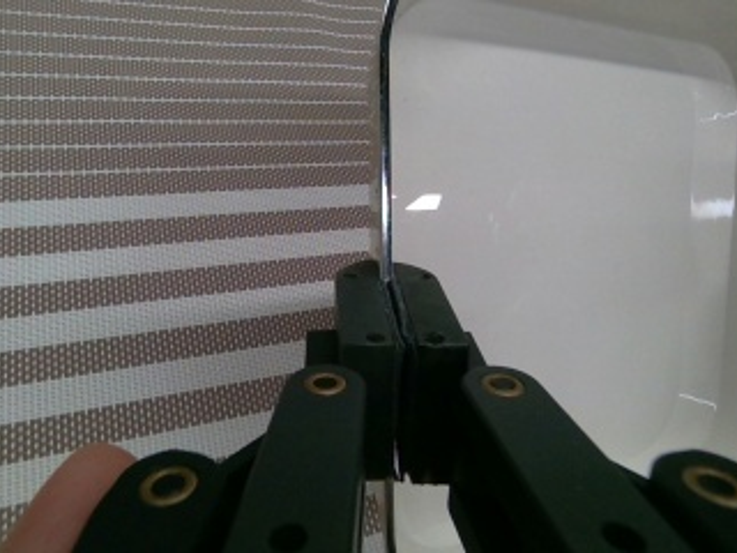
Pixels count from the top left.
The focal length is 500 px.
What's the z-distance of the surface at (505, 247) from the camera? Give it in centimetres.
about 13.6 centimetres
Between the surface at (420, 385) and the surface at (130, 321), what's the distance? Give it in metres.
about 0.125 metres
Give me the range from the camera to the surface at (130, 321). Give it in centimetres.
about 16.5 centimetres
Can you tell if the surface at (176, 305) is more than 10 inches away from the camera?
no
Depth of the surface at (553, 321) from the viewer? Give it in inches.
about 5.7 inches
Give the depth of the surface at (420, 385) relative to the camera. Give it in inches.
about 3.0 inches
